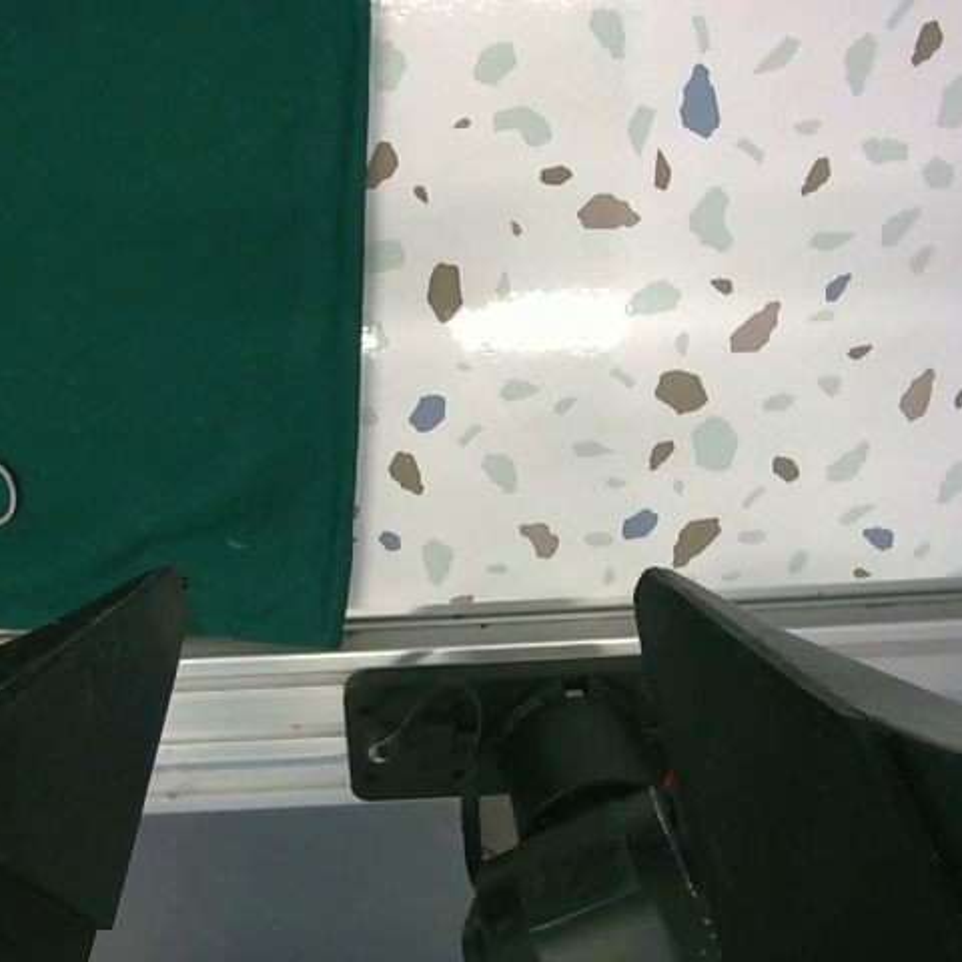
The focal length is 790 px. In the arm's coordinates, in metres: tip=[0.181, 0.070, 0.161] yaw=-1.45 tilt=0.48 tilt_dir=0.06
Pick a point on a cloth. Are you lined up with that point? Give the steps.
Cloth: at (135, 171)
Going straight down, the gripper lands at: (399, 379)
Gap right in the picture ~ -0.086 m
Gap up in the picture ~ 0.073 m
Picture right, in the arm's axes = (cos(yaw), sin(yaw)) = (cos(-1.45), sin(-1.45)) = (0.121, -0.993)
Picture up, in the arm's axes = (-sin(yaw), cos(yaw)) = (0.993, 0.121)
Move = gap right * picture right + gap up * picture up = -0.086 * (0.121, -0.993) + 0.073 * (0.993, 0.121) = (0.062, 0.094) m
New position = tip + move = (0.181, 0.070) + (0.062, 0.094) = (0.243, 0.164) m
Distance to move = sqrt(0.062**2 + 0.094**2) = 0.113 m
Lined up (within 0.02 m)? 0.113 >= 0.02, so no
